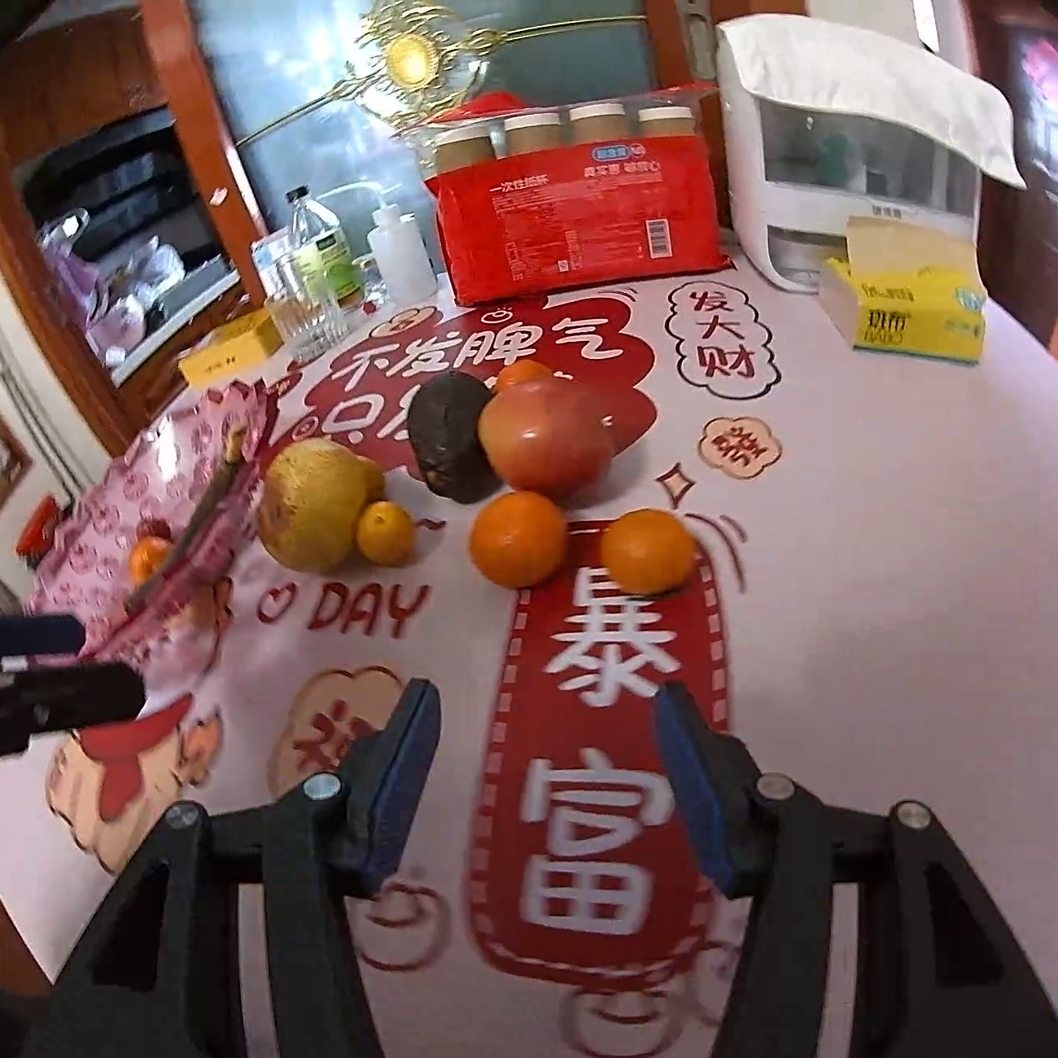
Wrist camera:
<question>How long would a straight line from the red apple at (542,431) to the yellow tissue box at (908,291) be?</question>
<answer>33.1cm</answer>
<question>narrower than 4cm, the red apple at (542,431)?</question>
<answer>nope</answer>
